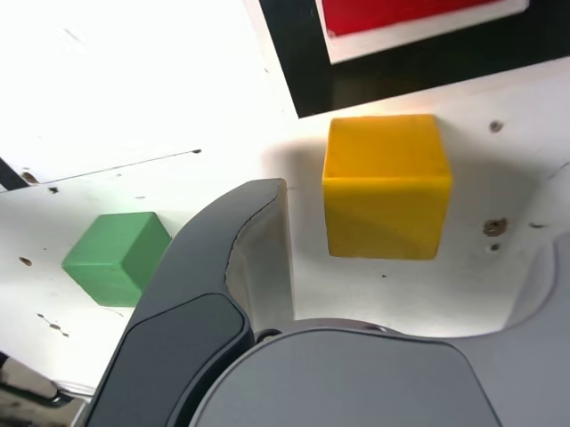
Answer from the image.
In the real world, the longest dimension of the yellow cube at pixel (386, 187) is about 5.4 cm.
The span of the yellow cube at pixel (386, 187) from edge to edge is 3.9 cm.
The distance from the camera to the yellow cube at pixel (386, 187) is 10.8 cm.
